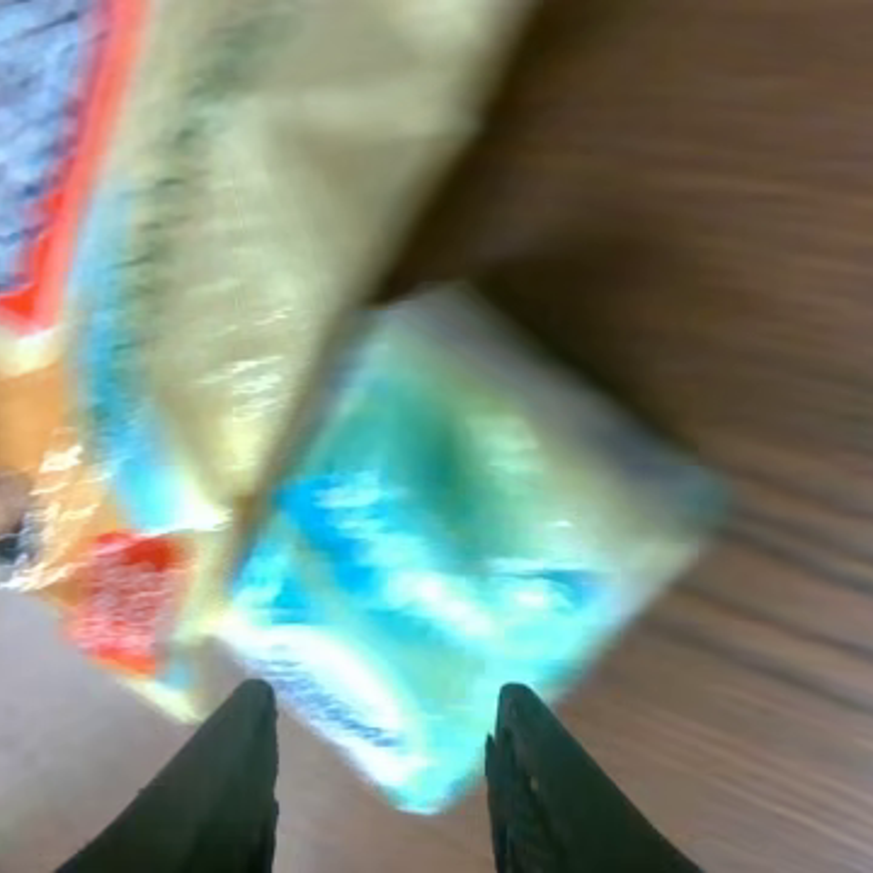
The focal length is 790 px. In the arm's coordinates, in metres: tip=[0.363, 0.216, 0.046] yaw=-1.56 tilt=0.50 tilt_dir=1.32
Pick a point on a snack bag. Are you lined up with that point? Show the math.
Snack bag: at (493, 517)
Spot straight below the gripper: (463, 622)
Error right in the image ≈ 0.003 m
Error up in the image ≈ 0.017 m
Image right, in the arm's axes = (cos(yaw), sin(yaw)) = (cos(-1.56), sin(-1.56)) = (0.011, -1.000)
Image up, in the arm's axes = (-sin(yaw), cos(yaw)) = (1.000, 0.011)
Move = error right * image right + error up * image up = 0.003 * (0.011, -1.000) + 0.017 * (1.000, 0.011) = (0.017, -0.003) m
Goal = tip + move = (0.363, 0.216) + (0.017, -0.003) = (0.380, 0.213) m
Length of the move = sqrt(0.017^2 + (-0.003)^2) = 0.017 m
Lined up (within 0.02 m)? 0.017 < 0.02, so yes
